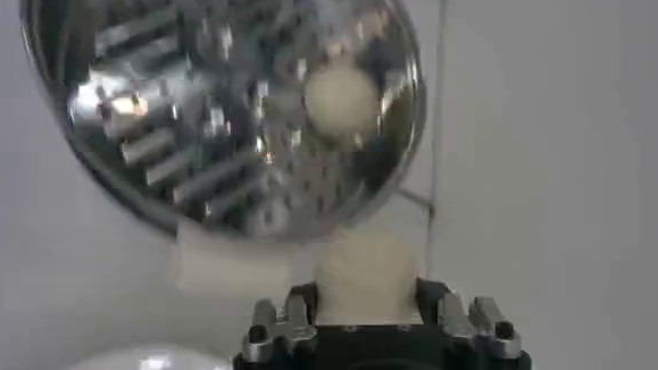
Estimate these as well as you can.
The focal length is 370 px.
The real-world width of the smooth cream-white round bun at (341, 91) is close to 2.7 inches.
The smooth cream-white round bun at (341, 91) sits 13.5 inches from the camera.
